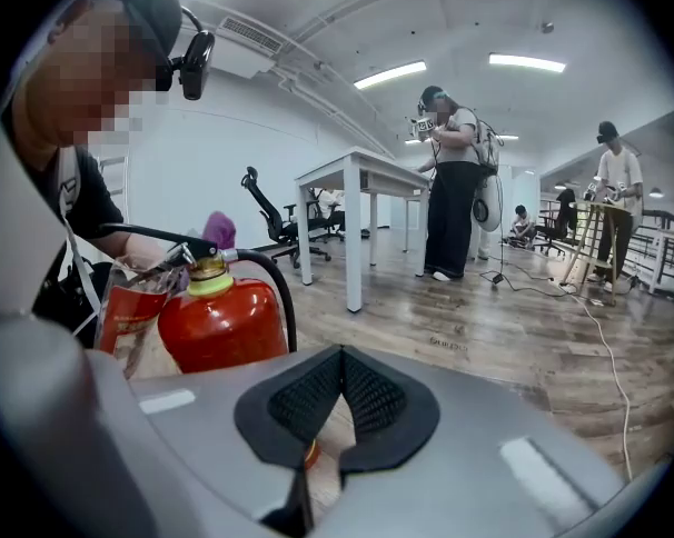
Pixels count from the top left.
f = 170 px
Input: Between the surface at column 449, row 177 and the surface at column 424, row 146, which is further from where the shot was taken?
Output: The surface at column 424, row 146.
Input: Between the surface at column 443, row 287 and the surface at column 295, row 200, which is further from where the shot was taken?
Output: The surface at column 295, row 200.
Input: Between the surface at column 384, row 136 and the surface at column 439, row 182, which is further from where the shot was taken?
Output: The surface at column 384, row 136.
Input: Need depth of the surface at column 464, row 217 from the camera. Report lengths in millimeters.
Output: 945 millimeters.
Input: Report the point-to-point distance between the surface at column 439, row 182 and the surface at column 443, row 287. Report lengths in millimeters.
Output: 731 millimeters.
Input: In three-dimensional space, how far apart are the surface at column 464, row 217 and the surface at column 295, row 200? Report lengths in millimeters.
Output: 2699 millimeters.
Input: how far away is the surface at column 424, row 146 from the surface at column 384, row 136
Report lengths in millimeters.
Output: 1293 millimeters.
